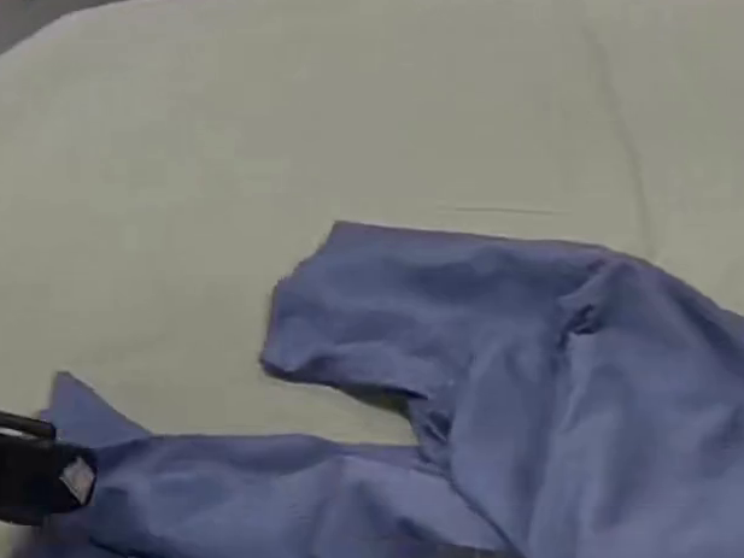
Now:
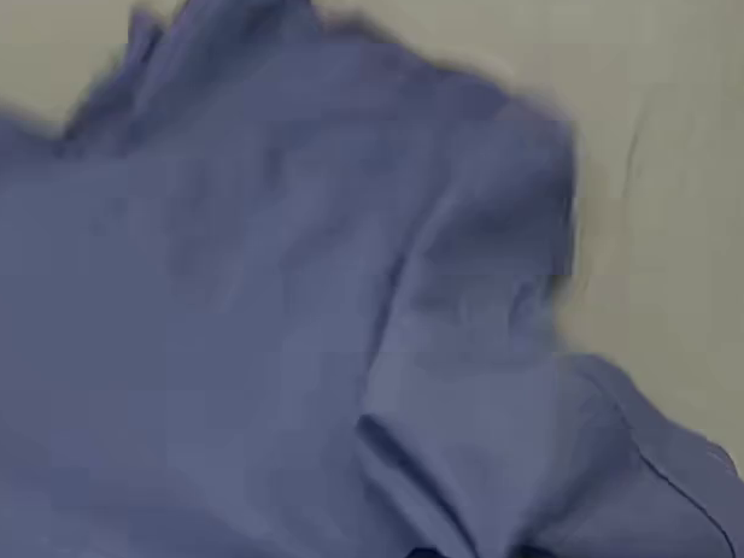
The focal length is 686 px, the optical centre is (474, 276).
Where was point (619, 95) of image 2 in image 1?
out of view
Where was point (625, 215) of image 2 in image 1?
out of view
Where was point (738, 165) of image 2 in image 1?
out of view
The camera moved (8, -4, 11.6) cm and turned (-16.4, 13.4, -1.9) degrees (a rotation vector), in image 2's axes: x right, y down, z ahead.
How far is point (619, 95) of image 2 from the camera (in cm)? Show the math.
Same point in image 1: out of view, so can't triangulate
Estimated depth ~ 35.2 cm
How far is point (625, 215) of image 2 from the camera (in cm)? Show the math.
Same point in image 1: out of view, so can't triangulate
Estimated depth ~ 30.9 cm
